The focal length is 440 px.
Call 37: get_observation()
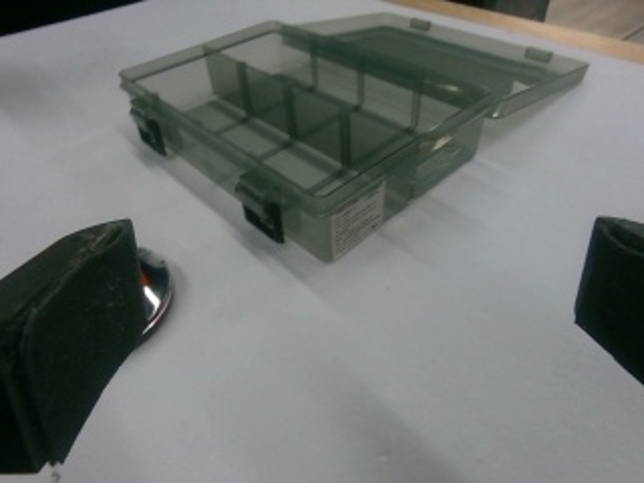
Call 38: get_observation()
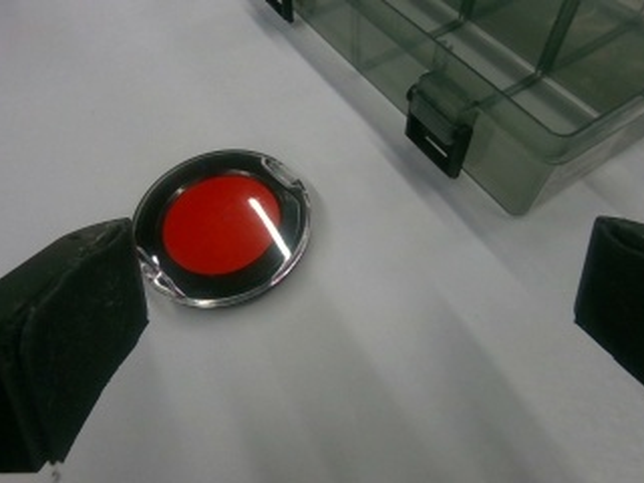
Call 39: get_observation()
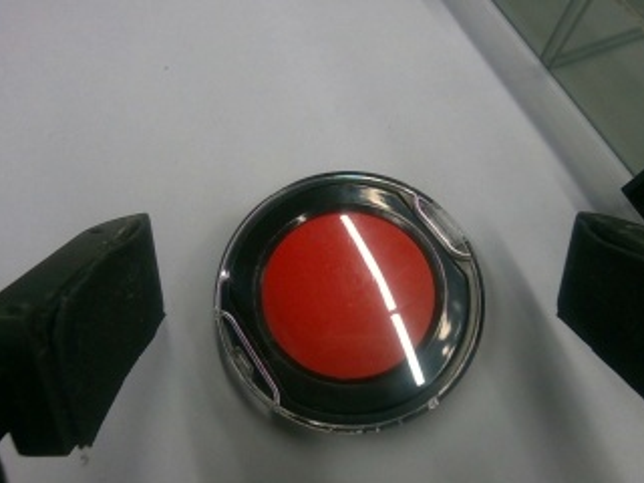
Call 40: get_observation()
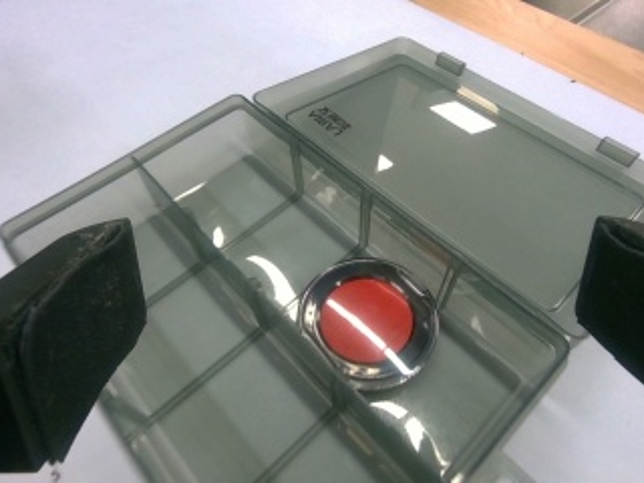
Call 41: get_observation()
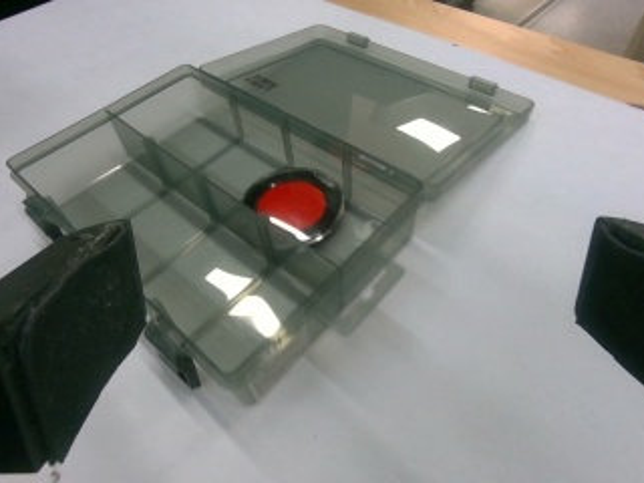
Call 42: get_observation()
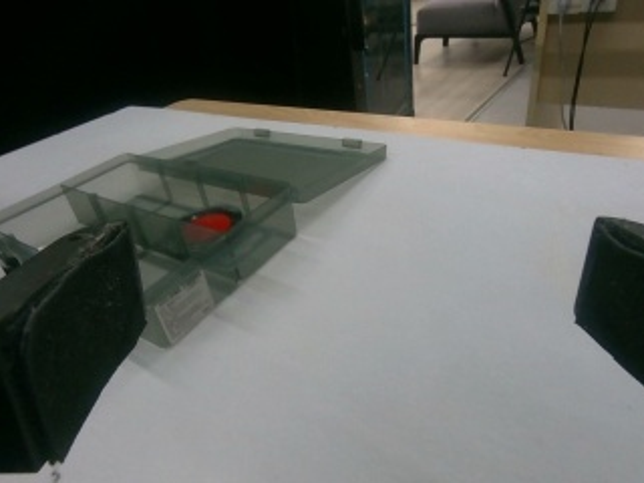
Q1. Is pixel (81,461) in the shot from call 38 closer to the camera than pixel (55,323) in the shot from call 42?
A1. no

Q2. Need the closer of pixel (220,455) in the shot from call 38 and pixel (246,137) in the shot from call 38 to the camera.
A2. pixel (220,455) in the shot from call 38

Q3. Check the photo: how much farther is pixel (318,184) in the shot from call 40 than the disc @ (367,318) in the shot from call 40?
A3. 0.041 metres

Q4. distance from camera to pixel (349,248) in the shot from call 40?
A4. 0.223 metres

